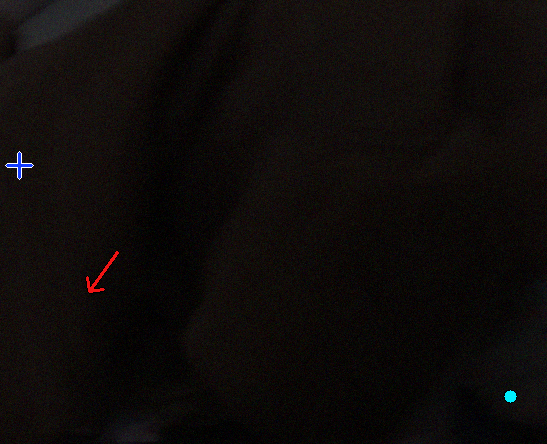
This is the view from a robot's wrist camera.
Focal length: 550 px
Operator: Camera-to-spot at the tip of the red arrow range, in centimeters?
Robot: 14.3 cm
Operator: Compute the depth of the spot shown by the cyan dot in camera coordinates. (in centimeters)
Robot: 14.6 cm
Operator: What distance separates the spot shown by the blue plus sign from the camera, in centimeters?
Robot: 15.4 cm
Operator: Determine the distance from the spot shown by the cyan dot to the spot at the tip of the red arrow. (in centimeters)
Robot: 12.3 cm
